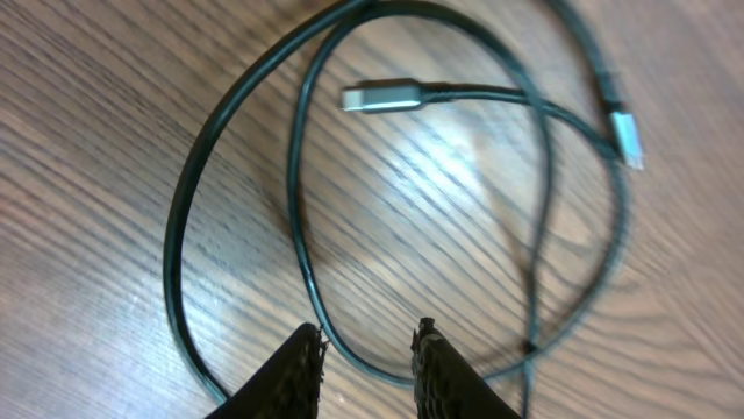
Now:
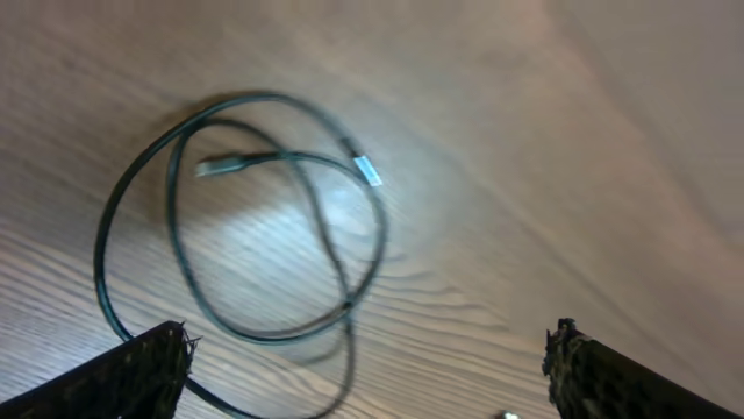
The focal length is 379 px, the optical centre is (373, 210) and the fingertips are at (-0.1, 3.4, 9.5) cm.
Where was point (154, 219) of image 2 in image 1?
[267, 172]
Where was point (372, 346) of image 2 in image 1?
[550, 407]
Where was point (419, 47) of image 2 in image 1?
out of view
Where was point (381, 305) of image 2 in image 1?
[579, 353]
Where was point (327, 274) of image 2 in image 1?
[510, 295]
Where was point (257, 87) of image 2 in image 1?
out of view
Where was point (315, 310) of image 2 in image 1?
[477, 343]
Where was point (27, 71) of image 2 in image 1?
out of view
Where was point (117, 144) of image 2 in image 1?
[225, 40]
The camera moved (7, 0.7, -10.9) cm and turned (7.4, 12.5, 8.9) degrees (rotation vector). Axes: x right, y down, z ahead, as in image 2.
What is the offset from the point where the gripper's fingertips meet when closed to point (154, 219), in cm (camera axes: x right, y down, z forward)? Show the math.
In image 1: (267, 172)
Lens distortion: small
Corrected for the turn = (267, 172) rotated by (-7.4, -12.5, -8.9) degrees = (170, 245)
Disparity in y = 245 − 219 = 26 px
Pixels from centre = 245 − 210 = 35 px
Depth = (focal length × move down − pixels from centre × move ahead) / disparity = (379 × 0.7 − 35 × (-10.9)) / 26 = (265.3 − (-381.5)) / 26 = 646.8 / 26 = 24.9 cm
Right of the camera = (x − centre x) × depth / focal length = (154 − 373) × 24.9 / 379 = -14.4 cm
Down from the camera = (y − centre y) × depth / focal length = (219 − 210) × 24.9 / 379 = 0.6 cm
Offset = (right, down, depth) − fingertips = (-14.4, 0.6, 24.9) − (-0.1, 3.4, 9.5) = (-14.3, -2.8, 15.4) cm
Would the fingertips close on that exact spot? no
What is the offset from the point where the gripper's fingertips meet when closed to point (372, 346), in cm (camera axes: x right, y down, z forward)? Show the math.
In image 1: (550, 407)
Lens distortion: small
Corrected for the turn = (550, 407) rotated by (-7.4, -12.5, -8.9) degrees = (497, 430)
Disparity in x = 497 − 372 = 125 px
Pixels from centre = 497 − 373 = 124 px
Depth = (focal length × move right − pixels from centre × move ahead) / disparity = (379 × 7 − 124 × (-10.9)) / 125 = (2653 − (-1351.6)) / 125 = 4004.6 / 125 = 32.0 cm
Right of the camera = (x − centre x) × depth / focal length = (372 − 373) × 32.0 / 379 = -0.1 cm
Down from the camera = (y − centre y) × depth / focal length = (346 − 210) × 32.0 / 379 = 11.5 cm
Offset = (right, down, depth) − fingertips = (-0.1, 11.5, 32.0) − (-0.1, 3.4, 9.5) = (0.0, 8.1, 22.5) cm
Would the fingertips close on that exact spot? no
